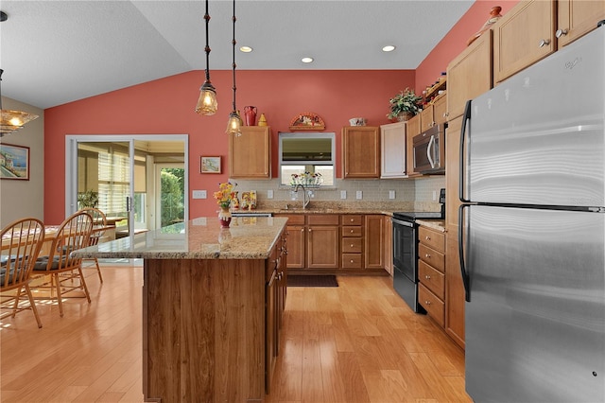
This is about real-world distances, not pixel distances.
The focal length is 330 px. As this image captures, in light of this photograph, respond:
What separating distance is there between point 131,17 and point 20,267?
277cm

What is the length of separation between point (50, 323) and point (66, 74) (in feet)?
10.8

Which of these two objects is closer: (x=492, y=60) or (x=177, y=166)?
(x=492, y=60)

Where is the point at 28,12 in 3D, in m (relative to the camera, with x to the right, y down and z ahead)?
(-2.70, -1.86, 3.28)

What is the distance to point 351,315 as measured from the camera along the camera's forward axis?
3.15 meters

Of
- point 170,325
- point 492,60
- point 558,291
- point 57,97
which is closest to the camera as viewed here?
point 558,291

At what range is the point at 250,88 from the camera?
17.2 feet

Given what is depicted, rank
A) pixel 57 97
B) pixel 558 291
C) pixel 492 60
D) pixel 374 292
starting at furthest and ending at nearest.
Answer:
pixel 57 97 → pixel 374 292 → pixel 492 60 → pixel 558 291

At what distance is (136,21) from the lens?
3746mm

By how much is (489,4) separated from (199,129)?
4052mm

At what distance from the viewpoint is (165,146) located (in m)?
6.84

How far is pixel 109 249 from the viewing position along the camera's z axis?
60.1 inches

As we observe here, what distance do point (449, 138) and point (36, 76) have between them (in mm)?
5038

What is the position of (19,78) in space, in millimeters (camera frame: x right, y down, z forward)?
(-3640, -1574, 4266)

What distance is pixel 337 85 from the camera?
5.23 m

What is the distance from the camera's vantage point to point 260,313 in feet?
5.55

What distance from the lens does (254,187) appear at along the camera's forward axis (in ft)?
17.3

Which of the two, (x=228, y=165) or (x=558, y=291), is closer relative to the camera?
(x=558, y=291)

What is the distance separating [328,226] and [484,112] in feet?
10.4

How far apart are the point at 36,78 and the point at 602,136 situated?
5.70m

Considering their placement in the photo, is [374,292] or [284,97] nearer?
[374,292]

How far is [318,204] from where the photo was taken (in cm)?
527

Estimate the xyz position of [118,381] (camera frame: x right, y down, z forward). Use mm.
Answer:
(-1122, 1099, 2025)
